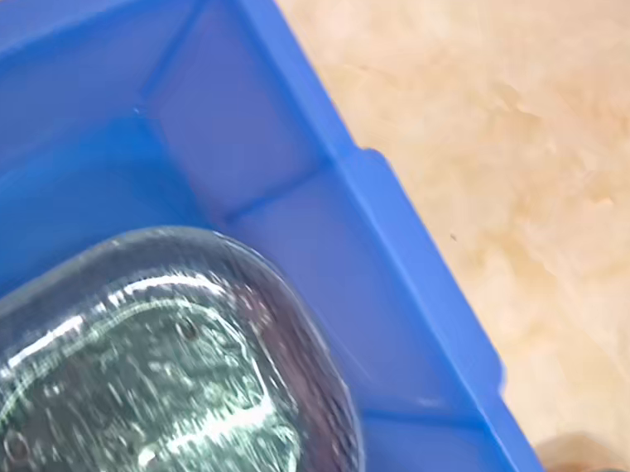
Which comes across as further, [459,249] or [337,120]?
[459,249]

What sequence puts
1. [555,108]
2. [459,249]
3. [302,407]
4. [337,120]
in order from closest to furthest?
[337,120] < [302,407] < [459,249] < [555,108]

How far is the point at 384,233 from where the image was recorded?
0.174 m

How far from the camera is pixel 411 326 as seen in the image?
0.184 meters

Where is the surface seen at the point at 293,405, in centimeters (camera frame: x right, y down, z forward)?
(-0.9, 6.2, 22.5)

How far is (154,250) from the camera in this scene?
0.657 feet

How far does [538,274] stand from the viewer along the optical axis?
35.8 cm

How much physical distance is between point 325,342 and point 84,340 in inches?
3.58

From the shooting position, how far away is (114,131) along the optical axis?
0.229 metres

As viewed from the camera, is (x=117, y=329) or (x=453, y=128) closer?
(x=117, y=329)

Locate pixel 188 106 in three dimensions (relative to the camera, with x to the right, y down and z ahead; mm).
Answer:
(-48, -47, 209)

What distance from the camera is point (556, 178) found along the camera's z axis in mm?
385

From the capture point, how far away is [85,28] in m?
0.139

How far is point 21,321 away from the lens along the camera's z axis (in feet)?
0.585

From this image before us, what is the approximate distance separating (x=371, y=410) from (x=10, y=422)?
0.132 meters

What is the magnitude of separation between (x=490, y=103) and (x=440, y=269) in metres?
0.214

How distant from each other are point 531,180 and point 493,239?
0.191ft

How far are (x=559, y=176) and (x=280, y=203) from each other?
0.262 m

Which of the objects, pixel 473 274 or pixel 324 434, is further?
pixel 473 274

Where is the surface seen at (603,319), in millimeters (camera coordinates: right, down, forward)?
(196, 52, 384)

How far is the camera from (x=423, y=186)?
32.0 cm

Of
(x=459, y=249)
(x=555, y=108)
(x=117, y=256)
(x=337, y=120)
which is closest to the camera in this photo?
(x=337, y=120)

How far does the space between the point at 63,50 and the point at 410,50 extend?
0.234 metres
